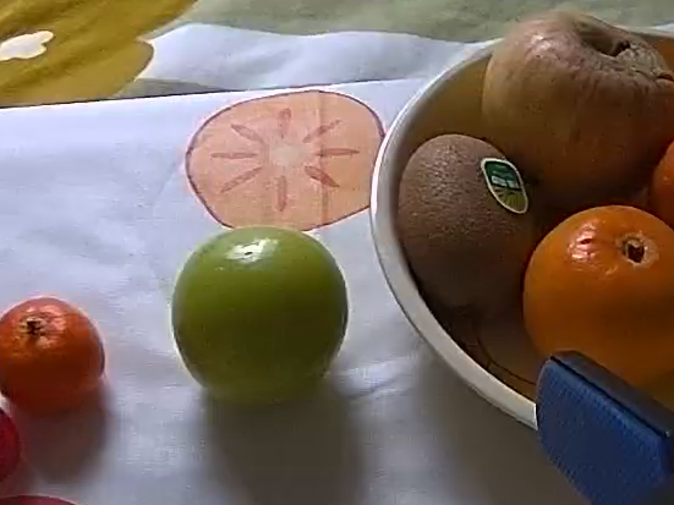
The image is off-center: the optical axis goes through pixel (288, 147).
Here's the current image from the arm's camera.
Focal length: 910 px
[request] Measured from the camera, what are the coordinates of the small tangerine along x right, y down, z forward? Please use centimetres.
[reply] [-6.8, 6.0, 27.4]
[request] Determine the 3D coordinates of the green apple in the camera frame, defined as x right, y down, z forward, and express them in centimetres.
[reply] [-0.1, 4.5, 26.2]
